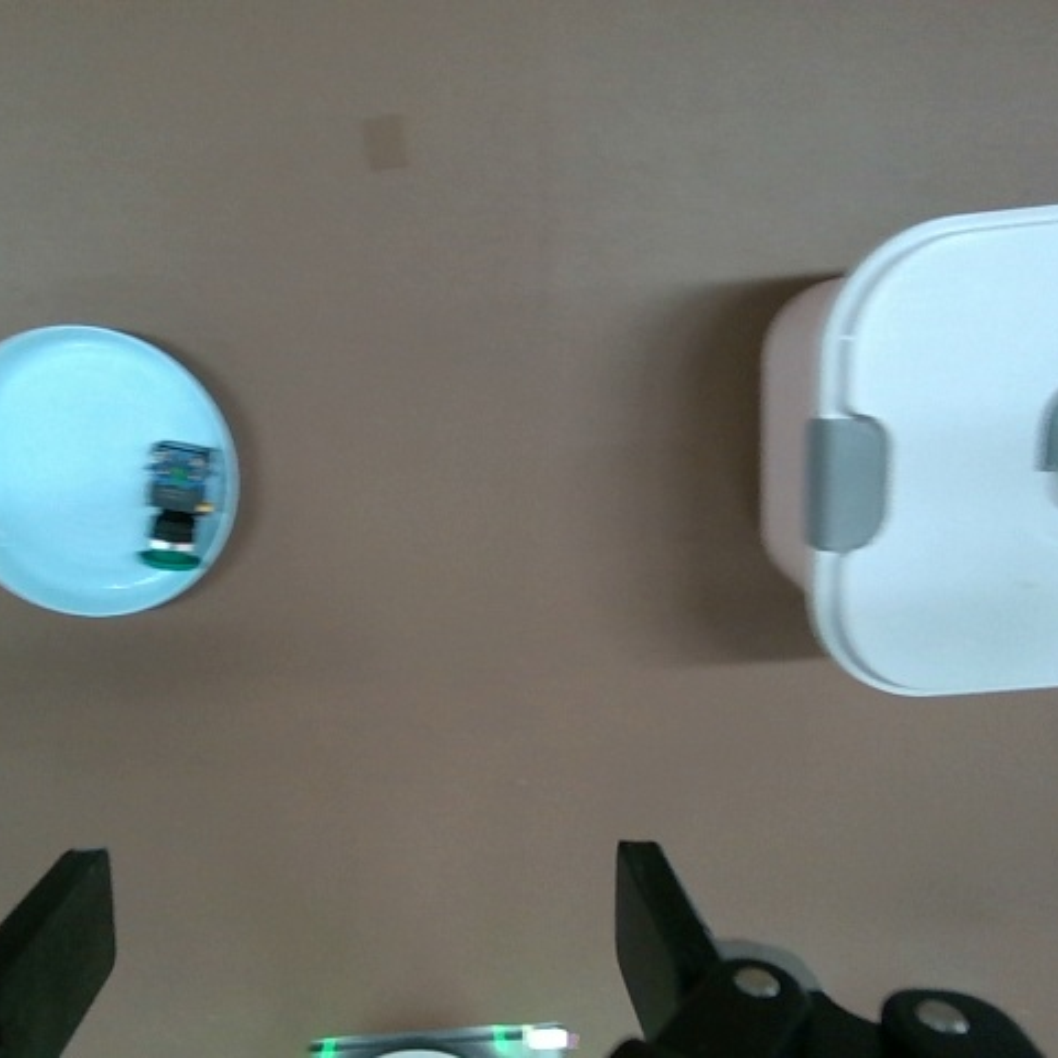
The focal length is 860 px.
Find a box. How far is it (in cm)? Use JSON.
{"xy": [968, 441], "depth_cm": 40.2}
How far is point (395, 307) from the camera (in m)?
0.534
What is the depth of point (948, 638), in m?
0.427
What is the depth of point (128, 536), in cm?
56.3
